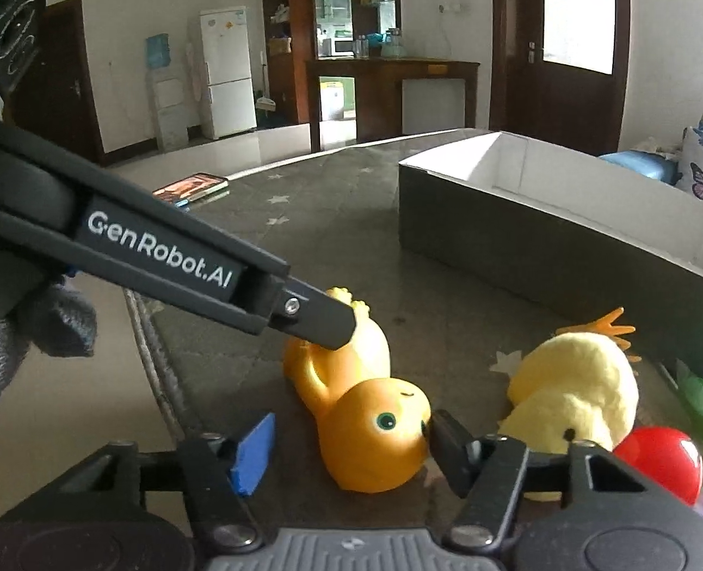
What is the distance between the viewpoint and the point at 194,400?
0.203 m

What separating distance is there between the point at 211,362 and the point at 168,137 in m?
4.389

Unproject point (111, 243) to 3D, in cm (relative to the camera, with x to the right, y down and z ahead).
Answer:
(-4.6, -0.9, 6.8)

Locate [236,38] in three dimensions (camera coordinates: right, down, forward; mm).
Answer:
(-1163, -2570, 3496)

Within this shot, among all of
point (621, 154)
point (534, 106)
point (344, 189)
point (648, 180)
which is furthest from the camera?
point (534, 106)

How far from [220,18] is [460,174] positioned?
421.4 centimetres

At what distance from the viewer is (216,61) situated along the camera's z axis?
11.453ft

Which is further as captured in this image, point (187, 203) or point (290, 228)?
point (187, 203)

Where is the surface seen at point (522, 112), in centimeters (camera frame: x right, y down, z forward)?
(108.5, -112.6, 227.3)

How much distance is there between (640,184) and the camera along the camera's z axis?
31.6 cm

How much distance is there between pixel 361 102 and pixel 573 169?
3.019 meters

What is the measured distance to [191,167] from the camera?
10.826 feet

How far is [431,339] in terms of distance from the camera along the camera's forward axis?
238mm

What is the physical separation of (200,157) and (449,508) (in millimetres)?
3914

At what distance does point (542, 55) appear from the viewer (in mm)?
2041

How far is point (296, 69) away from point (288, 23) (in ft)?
2.041

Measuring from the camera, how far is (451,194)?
26.9cm

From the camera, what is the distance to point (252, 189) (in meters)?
0.480

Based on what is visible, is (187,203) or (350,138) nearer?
(187,203)

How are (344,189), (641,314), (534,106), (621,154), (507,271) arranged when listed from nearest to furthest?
(641,314) < (507,271) < (344,189) < (621,154) < (534,106)

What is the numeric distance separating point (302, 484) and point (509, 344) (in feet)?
0.478

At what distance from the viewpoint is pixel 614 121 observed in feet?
5.354

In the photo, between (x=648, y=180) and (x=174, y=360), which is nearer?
(x=174, y=360)
